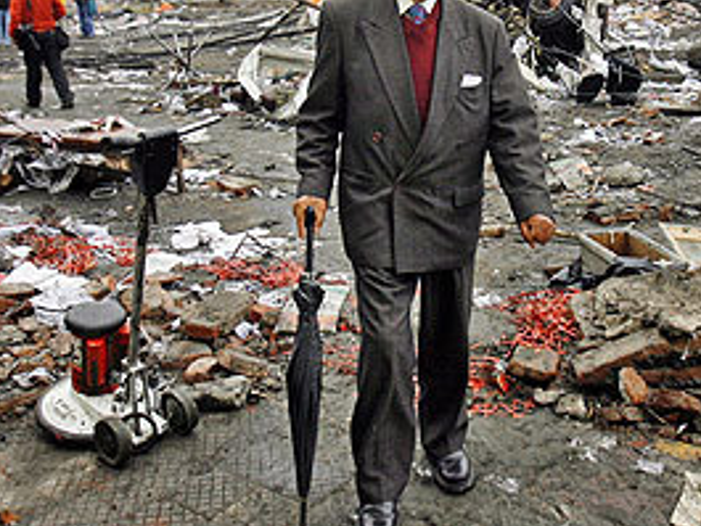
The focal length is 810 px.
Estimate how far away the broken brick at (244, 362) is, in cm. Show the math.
Endpoints: (216, 354), (279, 375)
True size ≈ 30.2 cm
Size in pixels = √((279 − 216)² + (375 − 354)²) = 66 px
Distance from the camera = focal length × true size ÷ size in pixels = 810 × 30.2 ÷ 66 = 370.6 cm
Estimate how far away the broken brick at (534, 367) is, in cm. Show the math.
Endpoints: (507, 364), (561, 364)
True size ≈ 23.4 cm
Size in pixels = 561 − 507 = 54 px
Distance from the camera = focal length × true size ÷ size in pixels = 810 × 23.4 ÷ 54 = 351.0 cm
